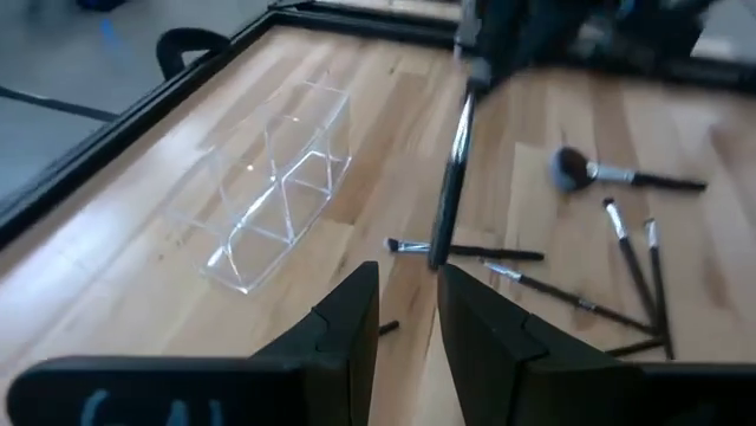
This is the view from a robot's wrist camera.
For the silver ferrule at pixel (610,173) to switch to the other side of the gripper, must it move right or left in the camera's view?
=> left
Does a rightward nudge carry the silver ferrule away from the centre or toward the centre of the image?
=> away from the centre
